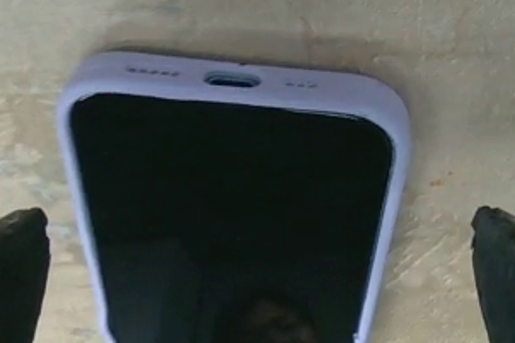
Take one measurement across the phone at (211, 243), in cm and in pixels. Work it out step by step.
True size ~ 7.7 cm
Endpoints: (78, 229), (385, 262)
Size in pixels = sqrt((385 - 78)**2 + (262 - 229)**2) = 309 px
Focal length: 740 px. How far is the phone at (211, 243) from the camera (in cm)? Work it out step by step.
Depth = focal length * true size / size in pixels = 740 * 7.7 / 309 = 18.4 cm
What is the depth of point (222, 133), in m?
0.159
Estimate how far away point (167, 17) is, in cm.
15.2
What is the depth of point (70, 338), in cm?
25.0
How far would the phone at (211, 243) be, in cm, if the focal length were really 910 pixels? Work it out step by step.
Depth = focal length * true size / size in pixels = 910 * 7.7 / 309 = 22.7 cm
